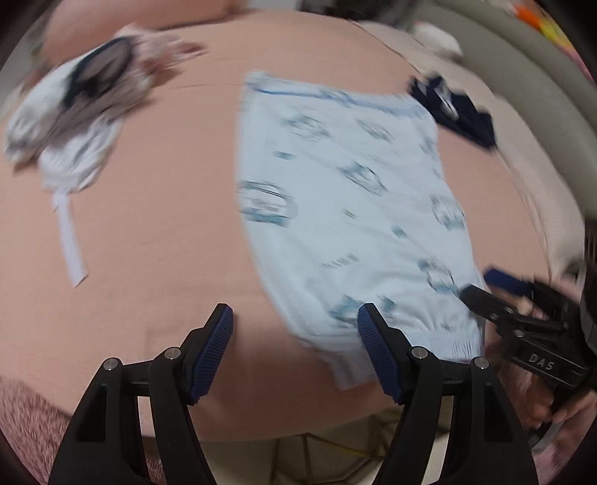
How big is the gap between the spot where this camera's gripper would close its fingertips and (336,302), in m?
0.03

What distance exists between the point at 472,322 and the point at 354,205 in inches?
5.87

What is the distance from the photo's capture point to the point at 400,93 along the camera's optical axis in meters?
0.33

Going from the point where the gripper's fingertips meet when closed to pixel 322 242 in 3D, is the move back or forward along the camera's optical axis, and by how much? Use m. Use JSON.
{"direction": "forward", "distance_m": 0.029}

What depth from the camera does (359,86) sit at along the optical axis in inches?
12.05

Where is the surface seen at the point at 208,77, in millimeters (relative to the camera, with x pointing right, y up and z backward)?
(-125, 251, -253)

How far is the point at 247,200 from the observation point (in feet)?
0.55

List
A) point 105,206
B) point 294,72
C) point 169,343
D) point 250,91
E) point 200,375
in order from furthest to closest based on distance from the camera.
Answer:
point 294,72 → point 250,91 → point 105,206 → point 169,343 → point 200,375

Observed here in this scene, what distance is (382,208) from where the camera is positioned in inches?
7.14

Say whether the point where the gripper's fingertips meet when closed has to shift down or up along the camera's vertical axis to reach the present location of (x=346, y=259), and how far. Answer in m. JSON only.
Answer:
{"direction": "up", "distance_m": 0.026}

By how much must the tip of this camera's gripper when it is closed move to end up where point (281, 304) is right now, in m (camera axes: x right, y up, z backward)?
(-0.008, -0.001, -0.011)

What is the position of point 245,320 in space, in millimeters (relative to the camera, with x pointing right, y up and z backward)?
(-30, -45, -135)

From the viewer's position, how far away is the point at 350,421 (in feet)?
0.39

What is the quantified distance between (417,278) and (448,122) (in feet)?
1.21

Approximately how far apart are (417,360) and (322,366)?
0.08m

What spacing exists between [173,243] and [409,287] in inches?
6.76

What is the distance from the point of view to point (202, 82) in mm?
245

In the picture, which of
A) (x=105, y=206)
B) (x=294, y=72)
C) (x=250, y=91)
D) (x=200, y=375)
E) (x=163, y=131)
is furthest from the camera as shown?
(x=294, y=72)

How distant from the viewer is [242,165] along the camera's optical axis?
183 mm

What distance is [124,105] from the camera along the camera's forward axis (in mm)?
191

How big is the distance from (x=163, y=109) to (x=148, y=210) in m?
0.15

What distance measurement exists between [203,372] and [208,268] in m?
0.08

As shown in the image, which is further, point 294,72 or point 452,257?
point 294,72

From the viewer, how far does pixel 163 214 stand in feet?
0.51

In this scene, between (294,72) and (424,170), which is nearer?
(424,170)

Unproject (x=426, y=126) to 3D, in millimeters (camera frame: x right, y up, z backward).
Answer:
(191, 173, -257)

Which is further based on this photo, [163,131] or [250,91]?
[250,91]
